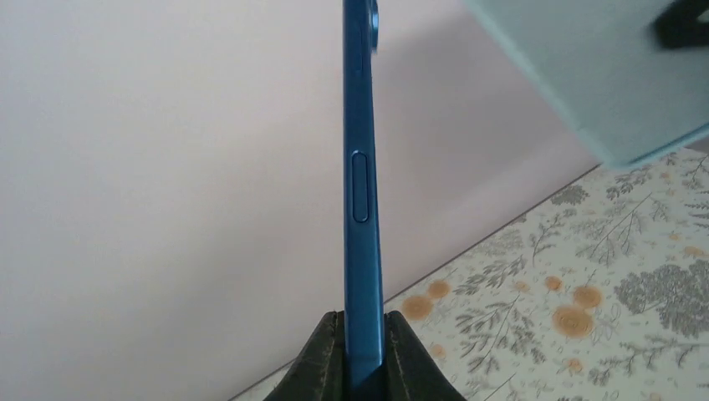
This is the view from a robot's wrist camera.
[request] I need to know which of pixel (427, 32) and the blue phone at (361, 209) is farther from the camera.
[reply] pixel (427, 32)
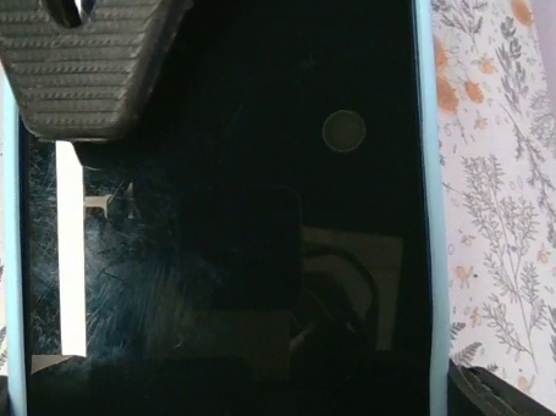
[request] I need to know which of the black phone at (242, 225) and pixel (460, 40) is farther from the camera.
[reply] pixel (460, 40)
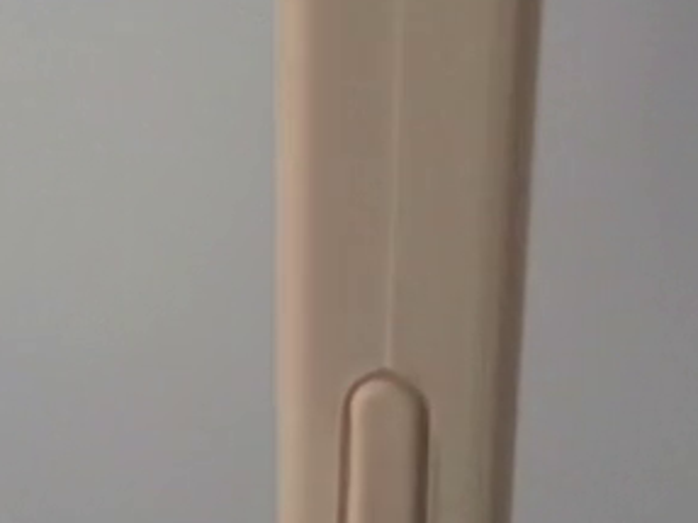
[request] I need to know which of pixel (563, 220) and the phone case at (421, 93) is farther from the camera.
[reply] pixel (563, 220)
